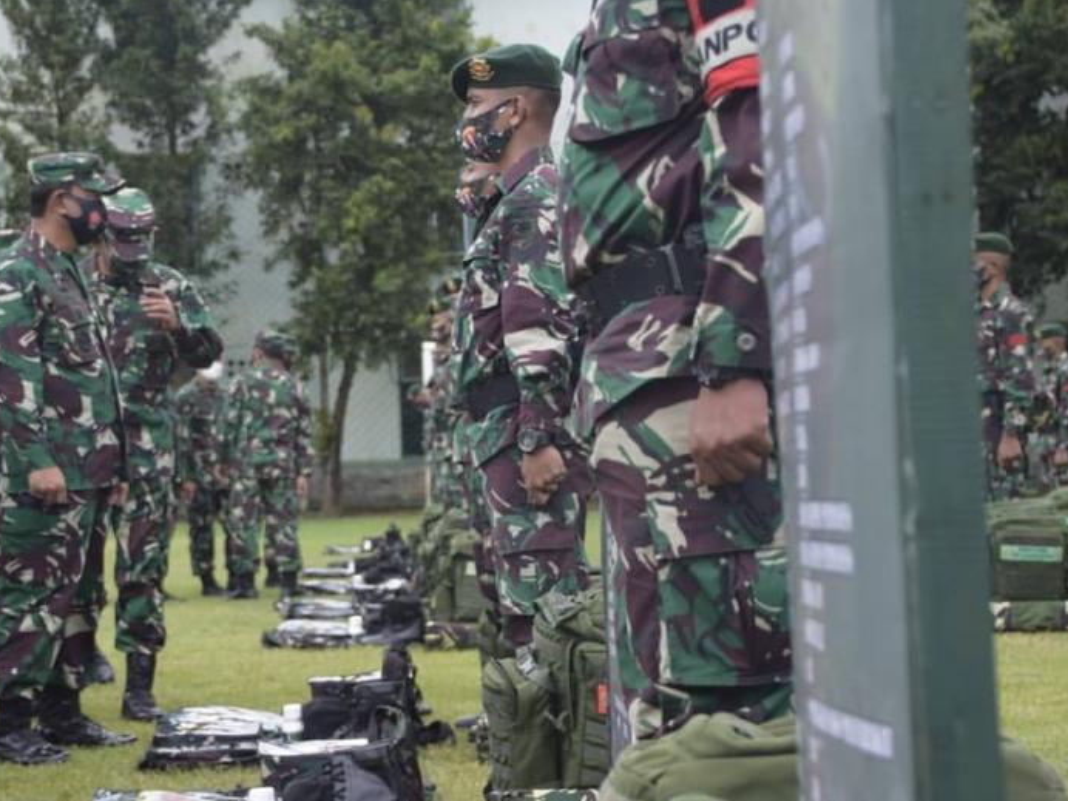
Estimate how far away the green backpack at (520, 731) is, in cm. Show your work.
Edge pixels: (513, 656), (525, 790)
Real size ~ 38.0 cm
Size in pixels = sqrt((525 - 513)**2 + (790 - 656)**2) = 135 px
Focal length ~ 1870 px
Depth = focal length * real size / size in pixels = 1870 * 38.0 / 135 = 526.4 cm
